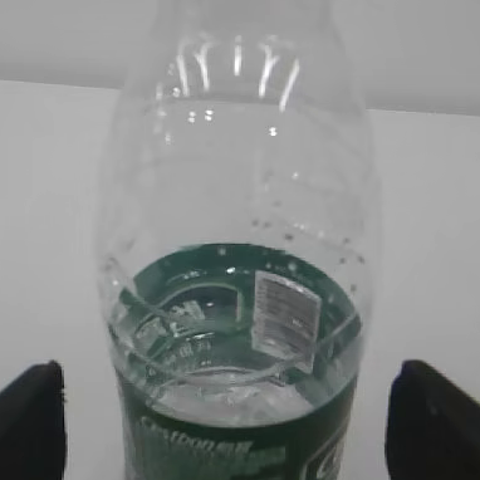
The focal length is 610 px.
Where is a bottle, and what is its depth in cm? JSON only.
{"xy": [238, 212], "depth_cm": 31.3}
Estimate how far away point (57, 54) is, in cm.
43.8
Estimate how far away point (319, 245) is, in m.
0.292
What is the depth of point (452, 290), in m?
0.266
